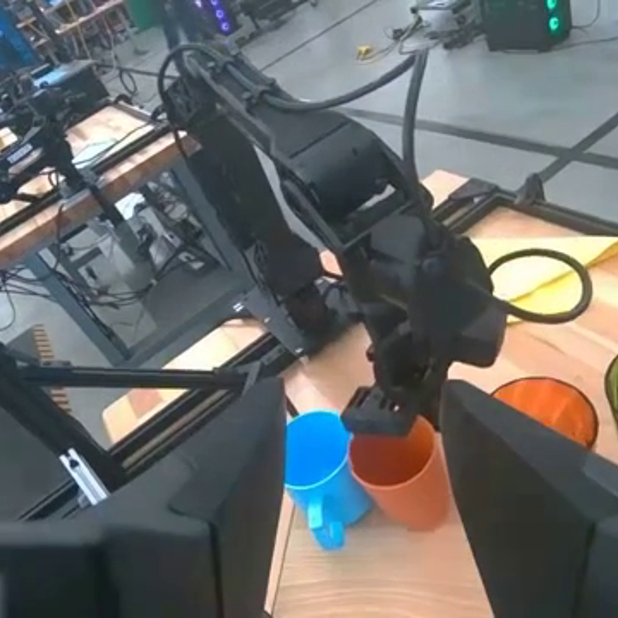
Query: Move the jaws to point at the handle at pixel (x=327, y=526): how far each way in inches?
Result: Left: 0.3 inches and down: 12.2 inches.
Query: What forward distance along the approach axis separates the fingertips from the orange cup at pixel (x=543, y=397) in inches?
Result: About 12.2 inches.
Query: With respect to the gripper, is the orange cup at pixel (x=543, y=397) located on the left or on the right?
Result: Right.
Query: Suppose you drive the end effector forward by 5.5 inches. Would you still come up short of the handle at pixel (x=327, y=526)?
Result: Yes.
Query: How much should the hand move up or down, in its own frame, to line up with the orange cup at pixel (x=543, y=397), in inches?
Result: Down: 6.8 inches.
